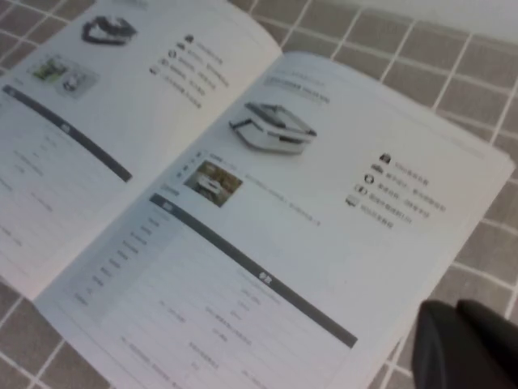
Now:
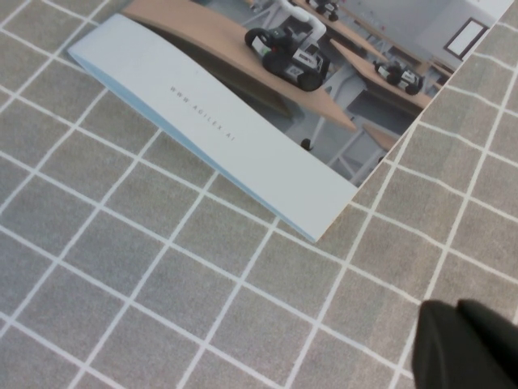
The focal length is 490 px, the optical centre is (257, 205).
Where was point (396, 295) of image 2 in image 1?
out of view
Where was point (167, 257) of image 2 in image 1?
out of view
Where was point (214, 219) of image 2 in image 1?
out of view
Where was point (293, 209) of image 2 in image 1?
out of view
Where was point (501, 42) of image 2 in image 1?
[496, 252]
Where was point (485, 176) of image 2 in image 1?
out of view
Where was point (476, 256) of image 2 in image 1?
out of view
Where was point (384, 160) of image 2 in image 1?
out of view
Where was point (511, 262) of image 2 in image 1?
out of view
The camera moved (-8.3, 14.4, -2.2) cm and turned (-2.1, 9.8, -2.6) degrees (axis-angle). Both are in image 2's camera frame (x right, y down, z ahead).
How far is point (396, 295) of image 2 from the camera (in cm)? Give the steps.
In image 1: out of view, so can't triangulate
Depth by eye ~ 28.0 cm
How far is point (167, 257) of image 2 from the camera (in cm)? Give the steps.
In image 1: out of view, so can't triangulate
Depth by eye ~ 28.2 cm
